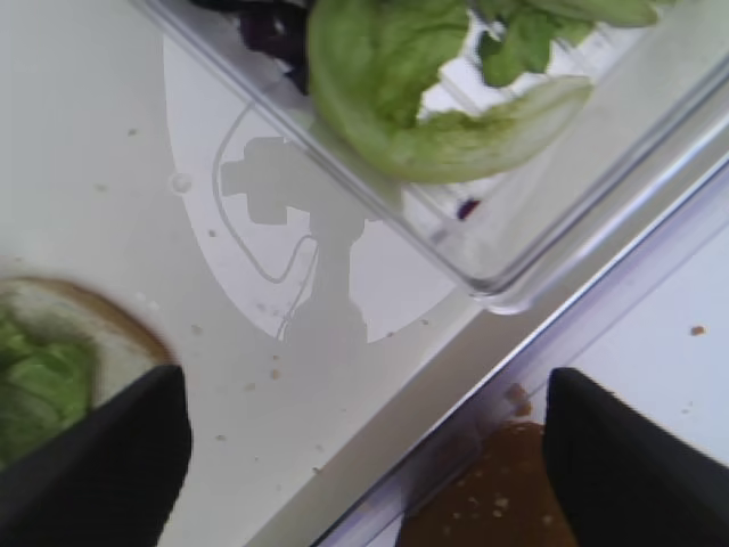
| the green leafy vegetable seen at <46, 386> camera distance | 7.5 inches. |
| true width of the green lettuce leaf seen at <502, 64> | 0.4 inches. |
